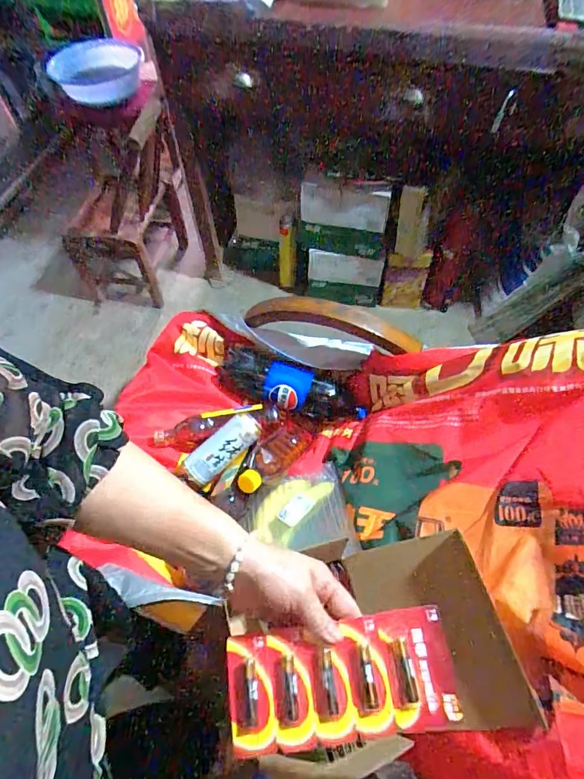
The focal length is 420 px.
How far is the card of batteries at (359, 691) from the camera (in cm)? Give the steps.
Endpoints: (228, 700), (453, 664)
Actual size ≈ 17.7 cm
Size in pixels = √((453 - 228)² + (700 - 664)²) = 228 px
Distance from the camera = focal length · actual size / size in pixels = 420 · 17.7 / 228 = 32.6 cm
